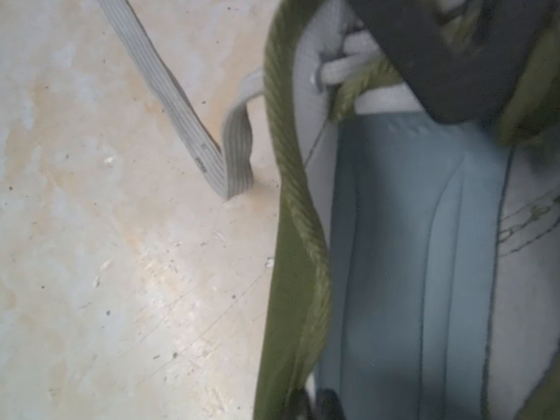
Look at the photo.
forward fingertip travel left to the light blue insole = 0.03 meters
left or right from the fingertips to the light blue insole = Right
